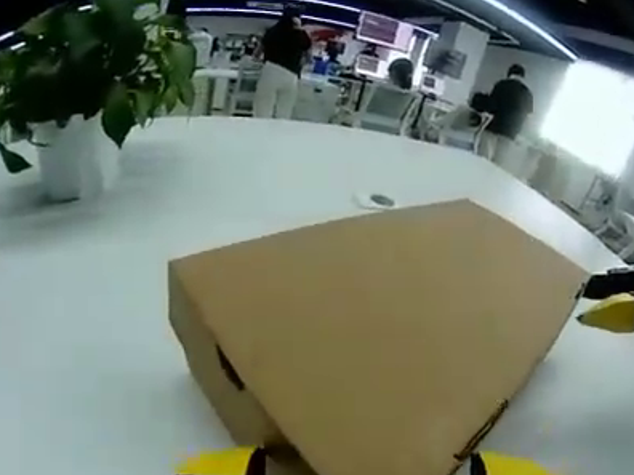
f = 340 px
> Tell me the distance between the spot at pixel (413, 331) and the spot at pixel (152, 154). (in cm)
61.0 cm
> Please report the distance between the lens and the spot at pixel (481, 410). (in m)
0.106 m
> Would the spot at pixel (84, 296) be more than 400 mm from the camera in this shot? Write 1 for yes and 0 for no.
0
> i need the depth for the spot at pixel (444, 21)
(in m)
4.736 m
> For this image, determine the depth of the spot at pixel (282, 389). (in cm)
10.8 cm
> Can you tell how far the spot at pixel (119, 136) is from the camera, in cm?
32.9 cm
